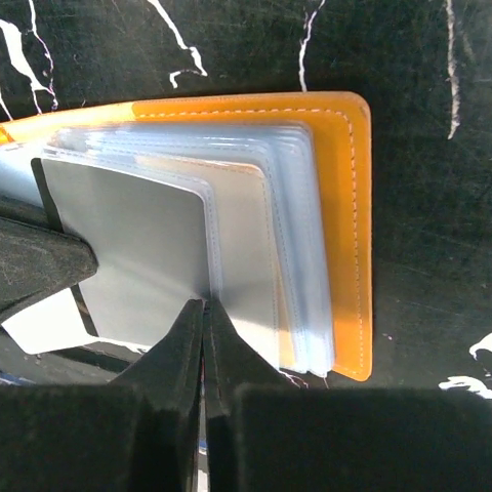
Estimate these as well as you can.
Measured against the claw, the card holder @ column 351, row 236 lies right.
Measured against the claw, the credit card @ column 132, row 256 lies left.
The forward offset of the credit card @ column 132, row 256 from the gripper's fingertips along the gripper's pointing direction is 0.3 in.
